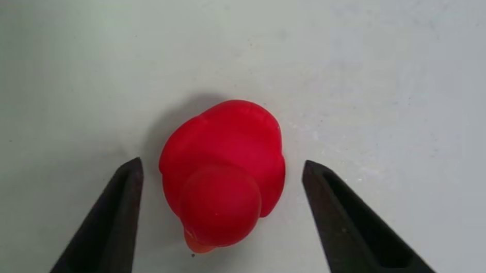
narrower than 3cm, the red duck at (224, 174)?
no
